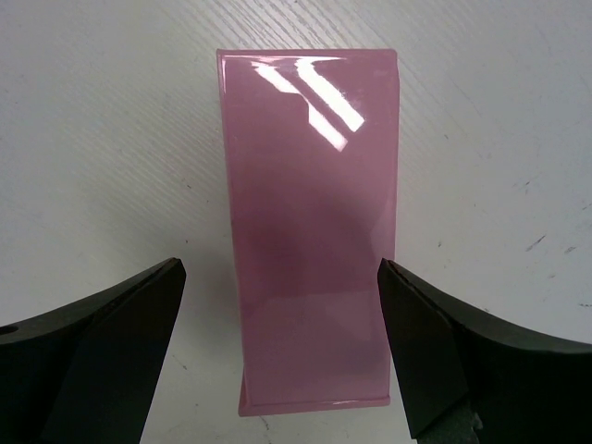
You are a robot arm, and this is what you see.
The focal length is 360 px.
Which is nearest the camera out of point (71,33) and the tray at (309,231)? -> The tray at (309,231) is nearer the lens.
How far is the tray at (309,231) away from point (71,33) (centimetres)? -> Approximately 17.1 centimetres.
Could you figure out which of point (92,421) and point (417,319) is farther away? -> Point (417,319), it's more distant.
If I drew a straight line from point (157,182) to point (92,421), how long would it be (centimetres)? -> Around 15.6 centimetres.
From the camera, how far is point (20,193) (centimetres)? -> I'd say 21.8 centimetres.
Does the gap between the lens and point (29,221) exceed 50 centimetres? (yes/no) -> No.
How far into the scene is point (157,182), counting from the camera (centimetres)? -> About 21.8 centimetres from the camera.
